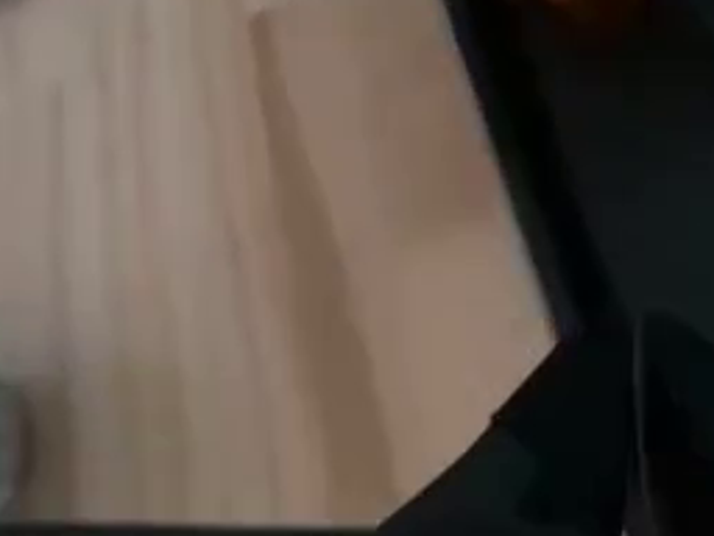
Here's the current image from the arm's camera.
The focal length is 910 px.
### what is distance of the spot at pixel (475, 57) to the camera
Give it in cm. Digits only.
37.0

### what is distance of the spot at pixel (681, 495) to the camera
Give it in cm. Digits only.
8.3

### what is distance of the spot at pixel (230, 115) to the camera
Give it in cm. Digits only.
45.3

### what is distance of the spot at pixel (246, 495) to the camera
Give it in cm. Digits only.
37.3

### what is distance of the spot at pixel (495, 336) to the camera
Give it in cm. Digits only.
34.1

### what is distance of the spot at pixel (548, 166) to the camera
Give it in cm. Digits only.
34.6

